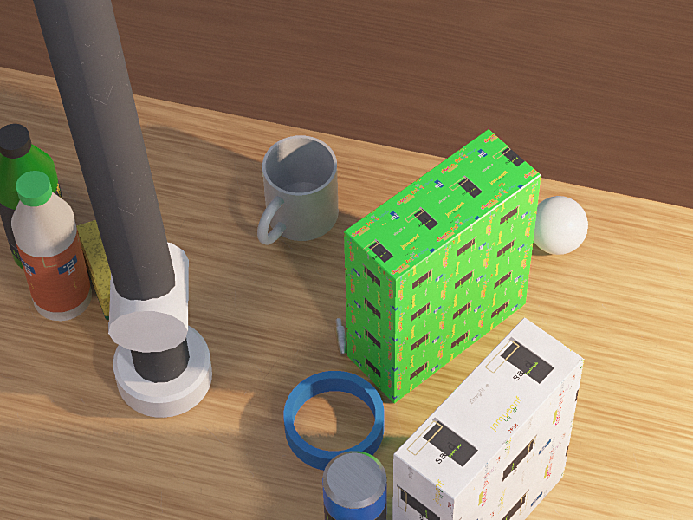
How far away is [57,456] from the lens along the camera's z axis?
168.1 centimetres

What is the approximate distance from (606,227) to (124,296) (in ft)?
1.677

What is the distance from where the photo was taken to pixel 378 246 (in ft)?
5.095

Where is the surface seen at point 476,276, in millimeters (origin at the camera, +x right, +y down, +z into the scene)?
(116, 14, 1642)

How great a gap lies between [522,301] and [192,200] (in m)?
0.347

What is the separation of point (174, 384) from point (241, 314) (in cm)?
11.7

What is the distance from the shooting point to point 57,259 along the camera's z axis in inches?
66.17

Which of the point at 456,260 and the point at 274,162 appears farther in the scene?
the point at 274,162

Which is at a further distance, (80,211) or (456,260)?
(80,211)

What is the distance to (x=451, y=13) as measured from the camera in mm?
2903

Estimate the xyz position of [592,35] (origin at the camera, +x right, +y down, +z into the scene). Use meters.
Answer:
(0.383, -0.351, 2.873)

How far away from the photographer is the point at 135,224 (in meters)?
1.478

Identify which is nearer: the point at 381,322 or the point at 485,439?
the point at 485,439

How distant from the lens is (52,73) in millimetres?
2847

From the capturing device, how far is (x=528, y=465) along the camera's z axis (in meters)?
1.543

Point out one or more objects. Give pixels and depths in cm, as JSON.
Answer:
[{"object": "plug", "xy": [340, 338], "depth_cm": 173.5}, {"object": "ball", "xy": [560, 225], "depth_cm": 175.3}]

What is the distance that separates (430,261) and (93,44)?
0.391m

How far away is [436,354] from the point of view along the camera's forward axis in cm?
169.6
